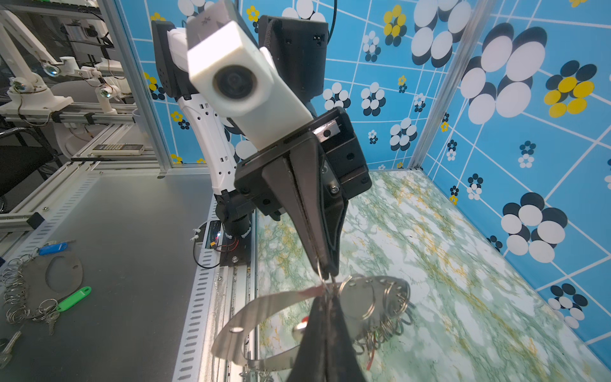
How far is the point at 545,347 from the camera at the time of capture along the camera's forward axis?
0.46 metres

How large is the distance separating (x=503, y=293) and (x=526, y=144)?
394 millimetres

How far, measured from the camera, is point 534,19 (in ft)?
1.92

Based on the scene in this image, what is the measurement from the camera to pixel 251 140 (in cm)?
16.4

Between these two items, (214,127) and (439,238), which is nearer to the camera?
(214,127)

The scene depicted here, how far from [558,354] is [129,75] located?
118.7cm

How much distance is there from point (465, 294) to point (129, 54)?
1.02 meters

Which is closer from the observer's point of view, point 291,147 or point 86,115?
point 291,147

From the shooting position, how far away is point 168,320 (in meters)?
0.41

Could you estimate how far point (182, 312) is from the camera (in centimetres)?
42.2

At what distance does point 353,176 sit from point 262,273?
41.9 cm

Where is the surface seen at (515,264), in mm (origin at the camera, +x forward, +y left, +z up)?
(646, -578, -225)

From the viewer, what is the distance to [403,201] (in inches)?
30.46

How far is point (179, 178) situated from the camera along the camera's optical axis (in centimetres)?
70.4

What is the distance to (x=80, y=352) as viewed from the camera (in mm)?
360

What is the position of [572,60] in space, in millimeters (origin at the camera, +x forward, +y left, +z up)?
(517, -603, 285)

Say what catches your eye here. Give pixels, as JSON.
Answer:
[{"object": "keyring", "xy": [264, 307]}]

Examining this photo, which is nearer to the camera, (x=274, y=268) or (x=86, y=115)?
(x=274, y=268)
